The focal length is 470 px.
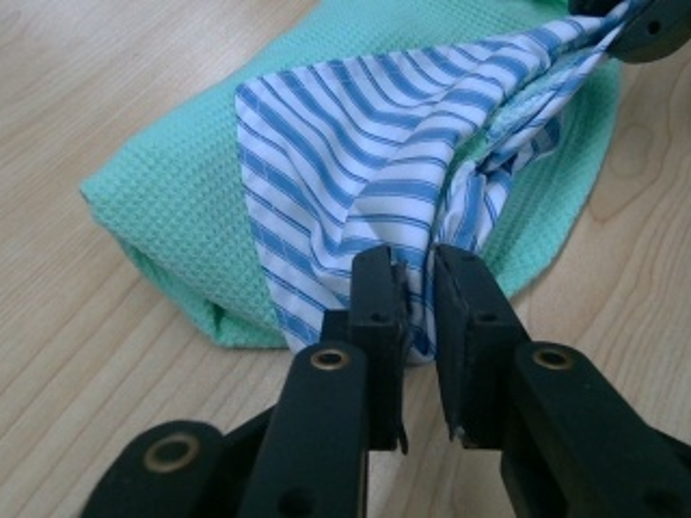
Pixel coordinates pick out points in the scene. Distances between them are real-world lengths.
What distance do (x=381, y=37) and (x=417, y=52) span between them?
1.5 centimetres

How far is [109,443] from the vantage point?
5.25 inches

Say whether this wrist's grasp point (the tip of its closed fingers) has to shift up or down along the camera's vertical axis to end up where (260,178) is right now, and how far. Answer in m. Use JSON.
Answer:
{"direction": "up", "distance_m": 0.028}

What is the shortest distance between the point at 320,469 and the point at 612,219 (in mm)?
130

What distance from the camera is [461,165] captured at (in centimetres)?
11.2

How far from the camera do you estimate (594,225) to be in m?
0.14

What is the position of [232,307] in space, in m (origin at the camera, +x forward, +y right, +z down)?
(0.134, -0.032, 0.014)

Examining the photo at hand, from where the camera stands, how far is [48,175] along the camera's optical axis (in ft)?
0.60

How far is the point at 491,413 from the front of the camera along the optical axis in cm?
7.7

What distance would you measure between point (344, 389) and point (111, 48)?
0.704 ft

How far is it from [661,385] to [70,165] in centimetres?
21.2

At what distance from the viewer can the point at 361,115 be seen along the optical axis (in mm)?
148

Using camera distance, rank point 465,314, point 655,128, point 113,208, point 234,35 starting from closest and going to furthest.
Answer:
1. point 465,314
2. point 113,208
3. point 655,128
4. point 234,35

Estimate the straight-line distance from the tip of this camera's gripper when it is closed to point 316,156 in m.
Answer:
0.05

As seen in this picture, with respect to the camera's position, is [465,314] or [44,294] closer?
[465,314]

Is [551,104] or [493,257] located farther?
[493,257]

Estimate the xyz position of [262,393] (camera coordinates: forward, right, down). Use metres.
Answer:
(0.134, -0.023, 0.038)

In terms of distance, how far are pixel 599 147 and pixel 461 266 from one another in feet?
0.31

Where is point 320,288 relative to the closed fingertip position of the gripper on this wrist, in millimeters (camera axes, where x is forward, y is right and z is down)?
(4, -20, 0)

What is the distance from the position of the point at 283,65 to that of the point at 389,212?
80mm

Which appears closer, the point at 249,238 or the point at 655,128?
the point at 249,238

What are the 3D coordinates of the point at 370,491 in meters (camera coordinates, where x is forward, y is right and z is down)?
(0.118, 0.006, 0.059)

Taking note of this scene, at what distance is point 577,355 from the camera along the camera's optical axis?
0.07 meters

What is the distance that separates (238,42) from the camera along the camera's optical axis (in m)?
0.21

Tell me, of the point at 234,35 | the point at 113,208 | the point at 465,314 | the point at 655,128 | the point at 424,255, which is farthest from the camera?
the point at 234,35

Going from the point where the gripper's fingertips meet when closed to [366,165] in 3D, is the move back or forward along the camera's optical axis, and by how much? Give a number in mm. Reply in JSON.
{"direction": "forward", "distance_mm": 26}

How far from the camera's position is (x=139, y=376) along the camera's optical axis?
14.1 centimetres
